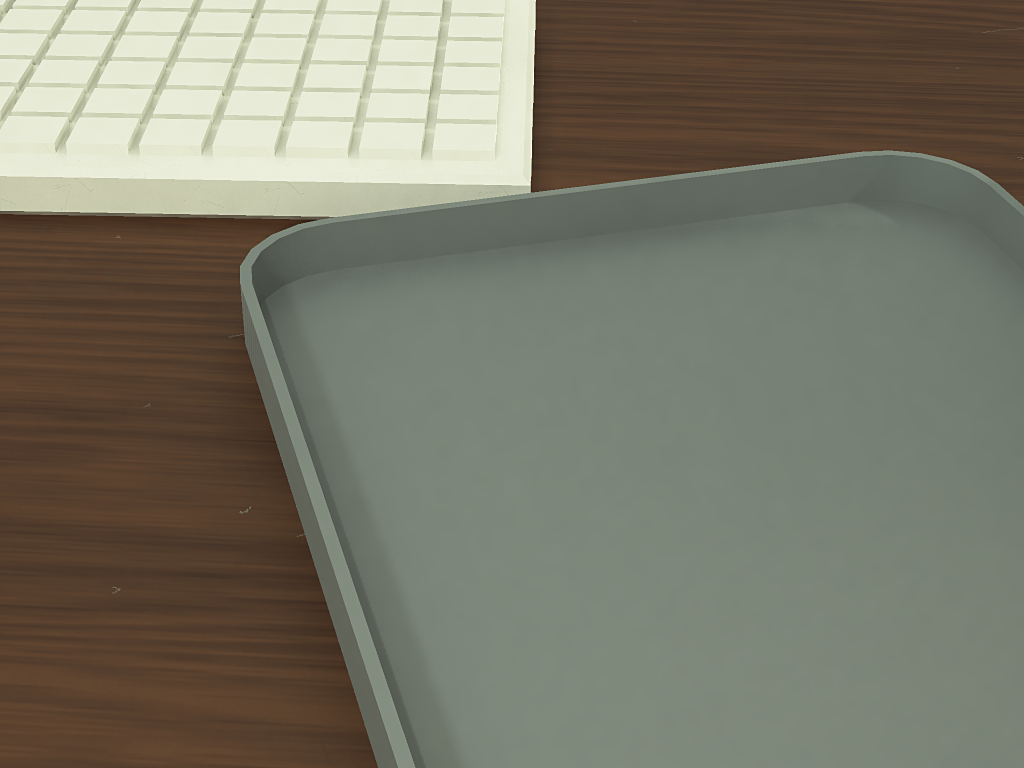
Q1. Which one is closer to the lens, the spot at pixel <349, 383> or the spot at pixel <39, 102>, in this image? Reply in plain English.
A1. For the spot at pixel <349, 383> versus the spot at pixel <39, 102>, closer to the camera is the spot at pixel <349, 383>.

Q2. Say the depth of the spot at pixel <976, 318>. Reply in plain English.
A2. The spot at pixel <976, 318> sits 424 mm from the camera.

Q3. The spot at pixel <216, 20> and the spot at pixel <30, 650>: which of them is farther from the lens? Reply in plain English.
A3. Out of the spot at pixel <216, 20> and the spot at pixel <30, 650>, the one further from the camera is the spot at pixel <216, 20>.

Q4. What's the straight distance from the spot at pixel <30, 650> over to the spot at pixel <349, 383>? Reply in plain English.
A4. The vector from the spot at pixel <30, 650> to the spot at pixel <349, 383> has a length of 100 mm.

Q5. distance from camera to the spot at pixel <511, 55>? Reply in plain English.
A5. The z-distance from the camera to the spot at pixel <511, 55> is 525 mm.

